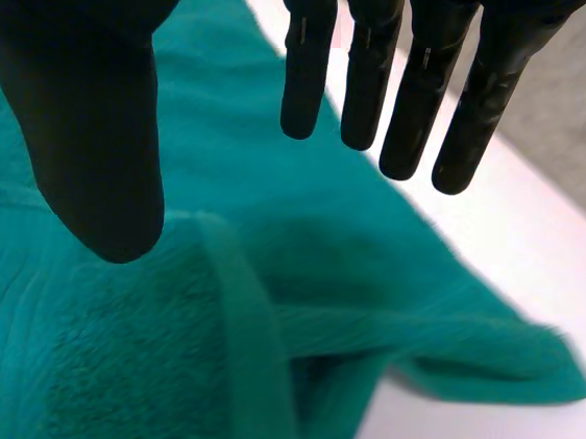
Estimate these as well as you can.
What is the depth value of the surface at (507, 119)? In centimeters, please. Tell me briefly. 53.4 cm from the camera.
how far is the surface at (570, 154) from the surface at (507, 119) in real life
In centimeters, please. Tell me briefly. That's roughly 9.0 cm.
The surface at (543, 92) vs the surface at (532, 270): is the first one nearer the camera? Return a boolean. false
